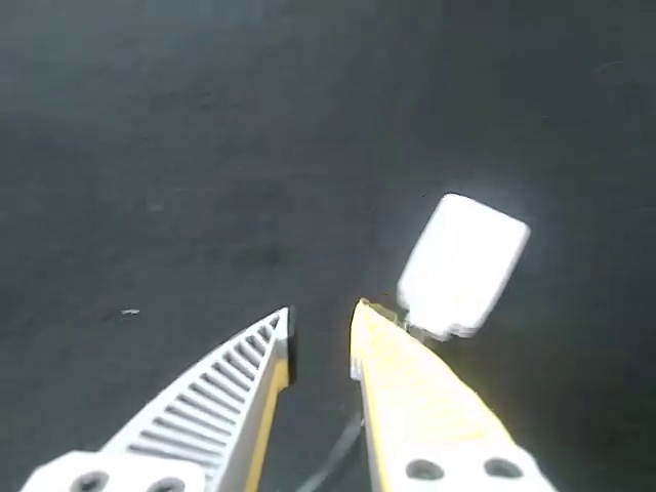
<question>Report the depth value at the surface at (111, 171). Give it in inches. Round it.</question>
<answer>9 in</answer>
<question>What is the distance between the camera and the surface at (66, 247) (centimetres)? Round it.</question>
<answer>21 cm</answer>
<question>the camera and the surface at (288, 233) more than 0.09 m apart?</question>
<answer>yes</answer>
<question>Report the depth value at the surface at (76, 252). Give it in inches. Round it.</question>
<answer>8 in</answer>
